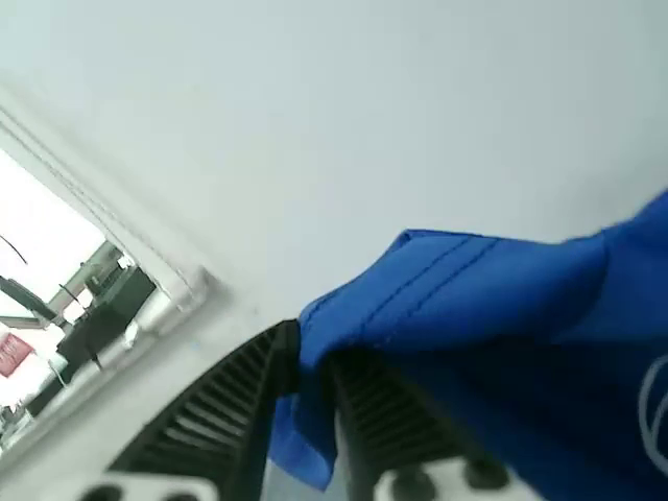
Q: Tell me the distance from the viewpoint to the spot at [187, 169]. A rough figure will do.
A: Approximately 55 cm
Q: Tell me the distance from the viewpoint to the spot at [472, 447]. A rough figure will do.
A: Approximately 8 cm
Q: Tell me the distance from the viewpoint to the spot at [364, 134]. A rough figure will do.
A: Approximately 50 cm
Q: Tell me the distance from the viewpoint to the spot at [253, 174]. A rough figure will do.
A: Approximately 54 cm
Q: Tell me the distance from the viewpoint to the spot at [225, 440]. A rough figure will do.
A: Approximately 9 cm
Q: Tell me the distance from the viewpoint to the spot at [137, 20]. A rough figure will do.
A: Approximately 48 cm
